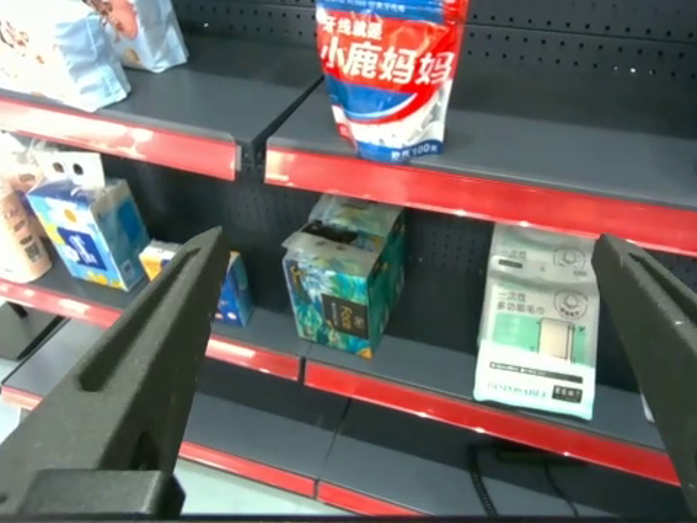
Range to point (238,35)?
Approximately 751 millimetres.

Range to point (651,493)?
Approximately 901 millimetres.

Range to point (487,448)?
Approximately 977 millimetres.

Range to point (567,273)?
Approximately 713 millimetres.

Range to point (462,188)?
Approximately 464 millimetres.

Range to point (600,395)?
Approximately 701 millimetres.

